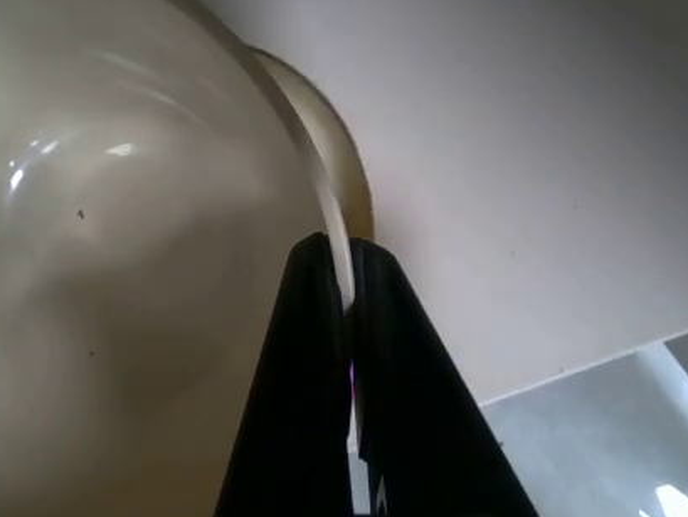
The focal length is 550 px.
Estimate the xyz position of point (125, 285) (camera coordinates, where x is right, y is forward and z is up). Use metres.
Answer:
(-0.075, 0.184, -0.009)

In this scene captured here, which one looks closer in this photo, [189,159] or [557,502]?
[189,159]

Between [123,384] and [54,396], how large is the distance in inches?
0.86

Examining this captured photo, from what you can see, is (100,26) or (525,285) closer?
(100,26)

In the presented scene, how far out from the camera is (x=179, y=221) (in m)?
0.18

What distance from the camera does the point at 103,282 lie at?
18.4 centimetres

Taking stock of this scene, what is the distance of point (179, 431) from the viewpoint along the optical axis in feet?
0.56

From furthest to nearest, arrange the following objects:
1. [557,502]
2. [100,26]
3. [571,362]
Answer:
[557,502]
[571,362]
[100,26]

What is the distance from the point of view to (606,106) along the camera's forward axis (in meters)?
0.20

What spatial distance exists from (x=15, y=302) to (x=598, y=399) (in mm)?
551

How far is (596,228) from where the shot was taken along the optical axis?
0.19 metres

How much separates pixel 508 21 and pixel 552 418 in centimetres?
46.9

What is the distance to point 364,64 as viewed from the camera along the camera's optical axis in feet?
0.72

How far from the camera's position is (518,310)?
7.70 inches

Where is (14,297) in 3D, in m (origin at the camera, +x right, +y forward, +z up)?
(-0.110, 0.176, -0.013)

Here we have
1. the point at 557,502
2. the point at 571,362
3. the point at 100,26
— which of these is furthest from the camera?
the point at 557,502

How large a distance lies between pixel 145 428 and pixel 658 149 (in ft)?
0.63

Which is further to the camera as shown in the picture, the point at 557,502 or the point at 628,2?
the point at 557,502

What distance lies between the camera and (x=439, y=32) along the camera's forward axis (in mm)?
214

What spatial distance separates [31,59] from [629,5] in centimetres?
19.8

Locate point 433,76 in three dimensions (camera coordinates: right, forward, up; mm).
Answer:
(33, 214, 69)

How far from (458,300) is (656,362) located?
0.46 metres

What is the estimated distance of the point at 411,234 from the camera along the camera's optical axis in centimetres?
20.9
